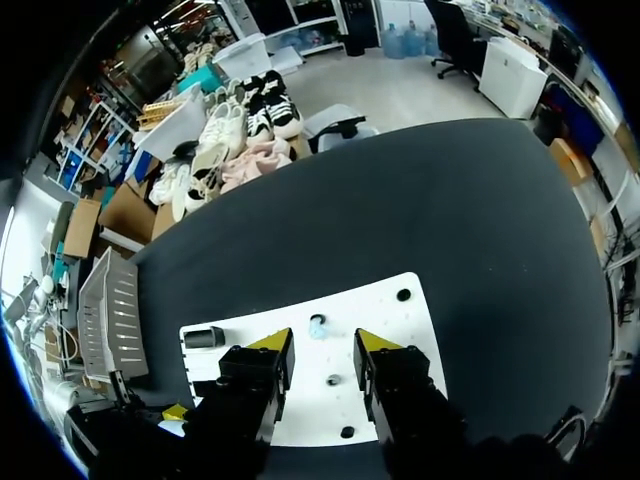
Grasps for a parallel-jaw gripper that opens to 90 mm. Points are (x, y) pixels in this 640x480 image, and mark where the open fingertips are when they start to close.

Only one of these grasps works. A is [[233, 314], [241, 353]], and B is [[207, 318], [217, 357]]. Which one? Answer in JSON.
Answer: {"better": "B", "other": "slips"}

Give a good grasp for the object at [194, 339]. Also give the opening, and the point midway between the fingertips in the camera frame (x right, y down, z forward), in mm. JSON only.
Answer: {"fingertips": [[207, 320], [214, 356]], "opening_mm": 43, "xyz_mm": [-132, 101, 203]}

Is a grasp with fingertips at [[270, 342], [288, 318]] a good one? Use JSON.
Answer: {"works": false, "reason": "misses"}

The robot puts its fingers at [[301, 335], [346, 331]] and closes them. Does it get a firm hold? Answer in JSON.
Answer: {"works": true}

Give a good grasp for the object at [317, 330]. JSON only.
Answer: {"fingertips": [[304, 345], [340, 306]]}

